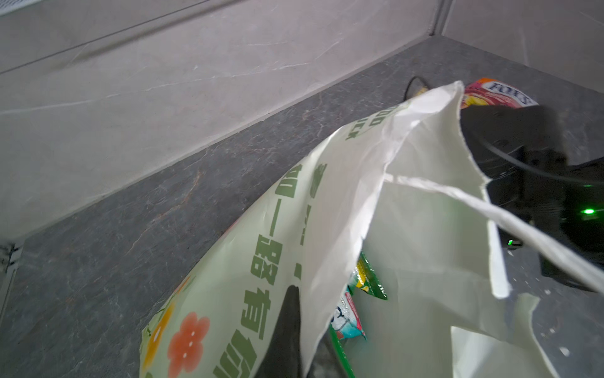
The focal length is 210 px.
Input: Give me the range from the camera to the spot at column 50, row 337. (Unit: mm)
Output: 304 mm
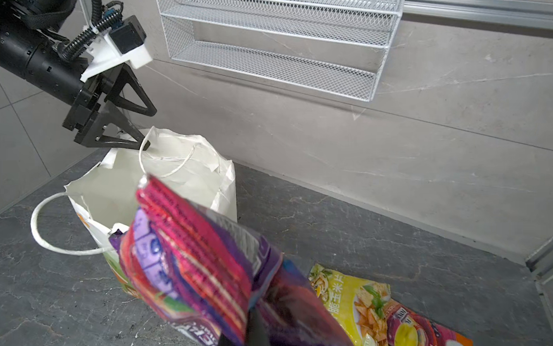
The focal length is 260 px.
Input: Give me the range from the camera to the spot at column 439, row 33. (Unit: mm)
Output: 477 mm
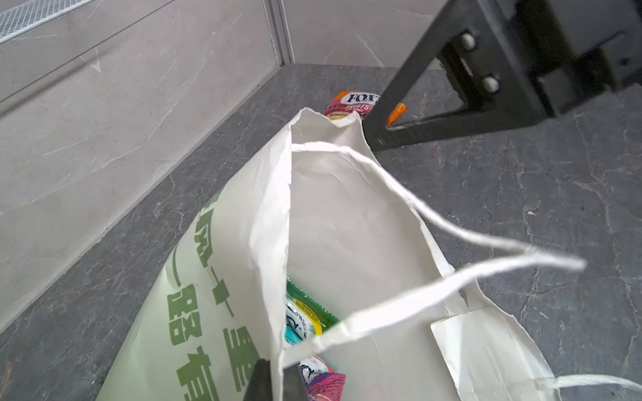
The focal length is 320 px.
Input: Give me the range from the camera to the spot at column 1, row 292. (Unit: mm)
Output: 410 mm
